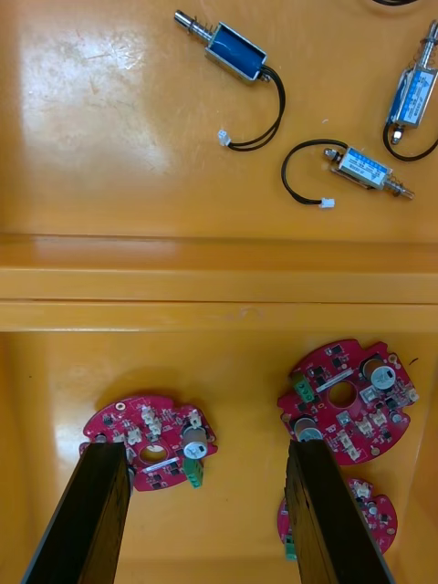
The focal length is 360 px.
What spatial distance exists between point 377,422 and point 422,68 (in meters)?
0.22

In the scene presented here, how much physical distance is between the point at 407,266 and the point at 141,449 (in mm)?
205

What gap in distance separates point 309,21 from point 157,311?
0.18m

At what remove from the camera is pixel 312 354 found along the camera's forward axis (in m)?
0.25

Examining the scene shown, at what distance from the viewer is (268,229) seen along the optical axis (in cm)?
22.4

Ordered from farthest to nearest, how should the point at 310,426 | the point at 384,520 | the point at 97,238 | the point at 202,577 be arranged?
the point at 202,577 → the point at 384,520 → the point at 310,426 → the point at 97,238

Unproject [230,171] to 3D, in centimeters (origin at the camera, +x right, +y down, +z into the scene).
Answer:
(1.2, -6.7, 21.3)

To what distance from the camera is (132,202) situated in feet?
0.71

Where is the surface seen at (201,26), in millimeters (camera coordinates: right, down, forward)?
(-5, -134, 185)

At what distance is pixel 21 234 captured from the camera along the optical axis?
21.7 cm

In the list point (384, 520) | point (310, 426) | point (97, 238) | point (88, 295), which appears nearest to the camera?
point (88, 295)

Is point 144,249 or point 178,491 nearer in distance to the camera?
point 144,249

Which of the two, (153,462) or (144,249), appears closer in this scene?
(144,249)

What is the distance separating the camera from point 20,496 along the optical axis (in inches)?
10.15

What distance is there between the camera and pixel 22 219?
0.21 meters

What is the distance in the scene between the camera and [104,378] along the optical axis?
246 mm

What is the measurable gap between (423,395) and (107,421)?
0.23 meters

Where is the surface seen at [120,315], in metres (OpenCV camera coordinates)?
(-0.042, 0.015, 0.167)

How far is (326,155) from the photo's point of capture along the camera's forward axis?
20.8 centimetres

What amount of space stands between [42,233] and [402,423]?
273mm

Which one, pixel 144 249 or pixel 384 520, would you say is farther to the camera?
pixel 384 520

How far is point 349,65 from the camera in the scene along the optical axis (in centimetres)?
20.1

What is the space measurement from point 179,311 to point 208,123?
11.3cm
